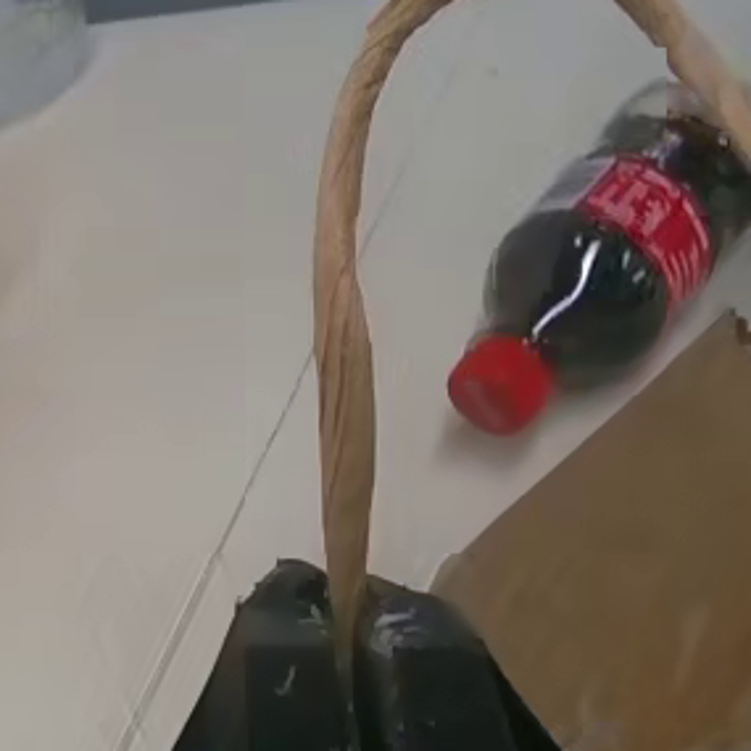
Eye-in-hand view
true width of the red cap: 1.2 inches
